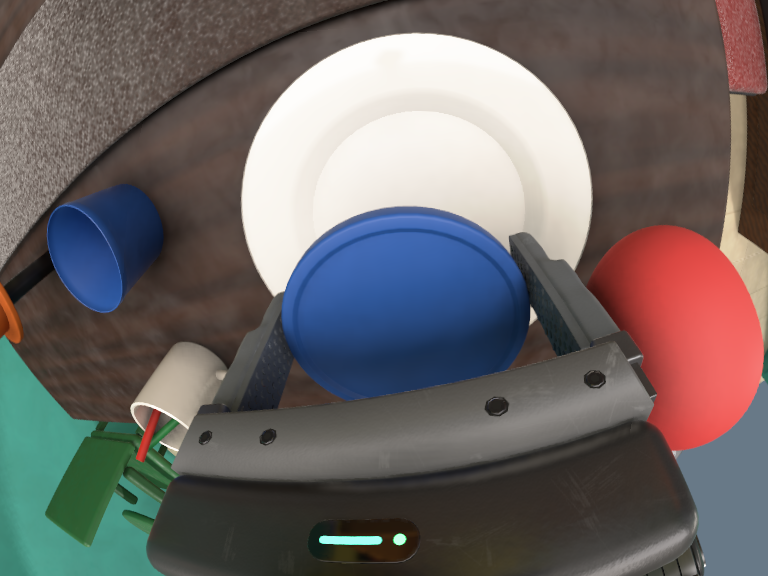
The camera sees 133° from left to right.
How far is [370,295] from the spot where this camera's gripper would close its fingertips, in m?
0.032

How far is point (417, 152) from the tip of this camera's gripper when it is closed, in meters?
0.104

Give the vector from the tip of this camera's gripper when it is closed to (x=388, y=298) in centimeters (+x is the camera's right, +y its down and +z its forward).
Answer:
(-0.6, 0.7, -2.8)

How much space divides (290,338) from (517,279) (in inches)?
3.75

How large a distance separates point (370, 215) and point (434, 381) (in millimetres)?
84

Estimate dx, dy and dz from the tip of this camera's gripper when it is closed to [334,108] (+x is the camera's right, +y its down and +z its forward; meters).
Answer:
(-0.039, -0.109, 0.031)

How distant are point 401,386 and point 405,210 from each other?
85 mm

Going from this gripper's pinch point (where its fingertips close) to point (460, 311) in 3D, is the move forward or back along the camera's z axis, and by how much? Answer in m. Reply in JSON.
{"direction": "back", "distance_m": 0.026}

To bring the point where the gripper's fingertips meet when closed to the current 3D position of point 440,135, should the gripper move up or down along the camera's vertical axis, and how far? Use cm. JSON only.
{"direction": "up", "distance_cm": 9.7}

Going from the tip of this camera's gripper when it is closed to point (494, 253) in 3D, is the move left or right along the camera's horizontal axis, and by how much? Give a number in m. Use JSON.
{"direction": "right", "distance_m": 0.031}

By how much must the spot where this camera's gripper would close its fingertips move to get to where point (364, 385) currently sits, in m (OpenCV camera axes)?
(-0.017, 0.050, -0.001)

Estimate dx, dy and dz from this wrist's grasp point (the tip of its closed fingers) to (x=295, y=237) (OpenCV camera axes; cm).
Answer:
(-7.3, -3.4, 8.1)

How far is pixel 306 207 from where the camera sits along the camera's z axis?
0.229 metres

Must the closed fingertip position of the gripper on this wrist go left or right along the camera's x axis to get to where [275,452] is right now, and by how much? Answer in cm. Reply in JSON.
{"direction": "left", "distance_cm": 3.1}

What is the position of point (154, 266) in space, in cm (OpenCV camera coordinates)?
(-22.4, -2.1, 27.0)

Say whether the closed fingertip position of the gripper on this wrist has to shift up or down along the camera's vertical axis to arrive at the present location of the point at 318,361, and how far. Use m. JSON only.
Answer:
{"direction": "down", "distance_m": 0.037}

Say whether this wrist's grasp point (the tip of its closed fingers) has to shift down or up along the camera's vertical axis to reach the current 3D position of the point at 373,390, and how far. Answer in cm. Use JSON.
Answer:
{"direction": "down", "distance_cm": 5.3}

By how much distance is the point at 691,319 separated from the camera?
6.8cm

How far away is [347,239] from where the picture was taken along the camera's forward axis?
111 mm

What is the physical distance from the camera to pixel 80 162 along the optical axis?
0.198 metres
